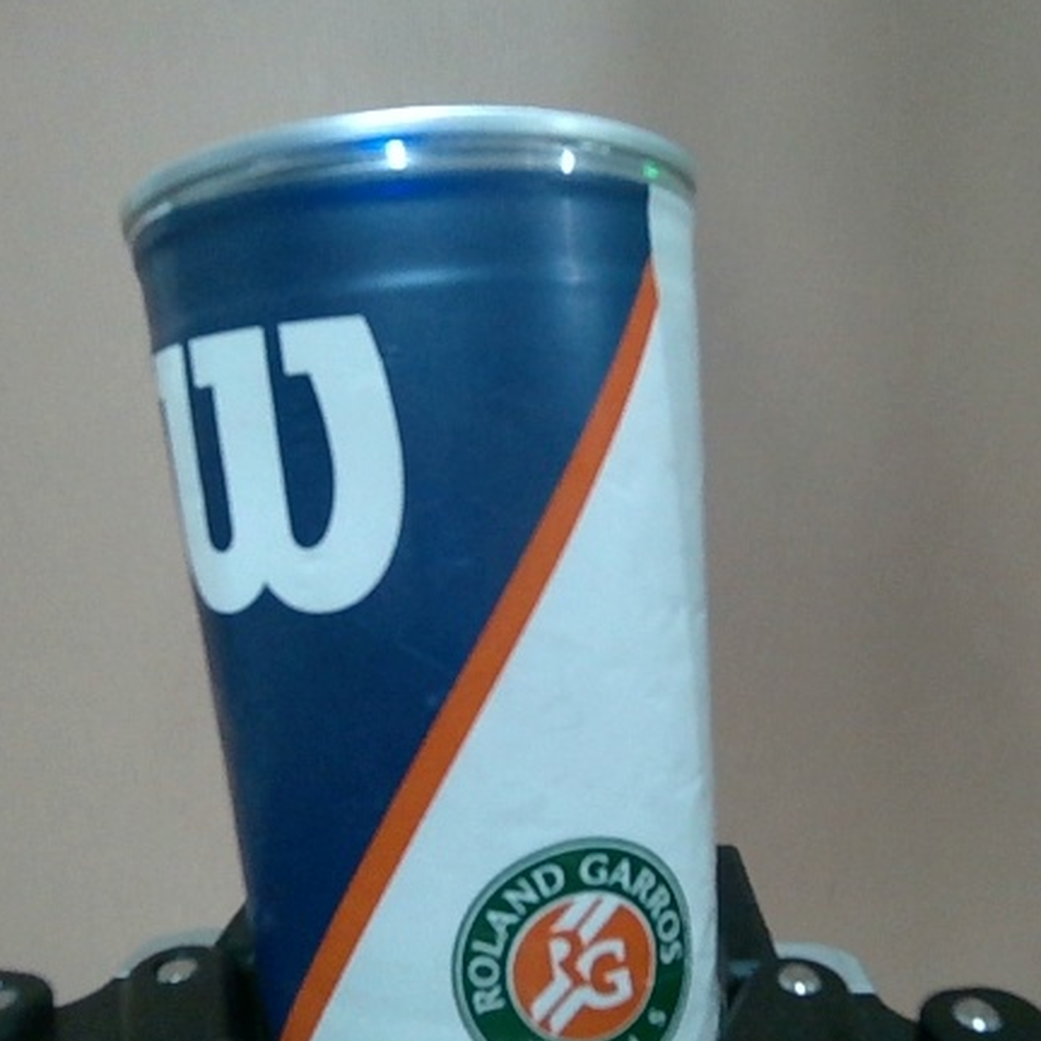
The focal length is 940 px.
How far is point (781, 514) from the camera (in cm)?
31.2
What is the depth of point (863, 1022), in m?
0.110
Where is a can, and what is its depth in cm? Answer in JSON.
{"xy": [422, 316], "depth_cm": 8.6}
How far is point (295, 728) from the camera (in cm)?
9.5
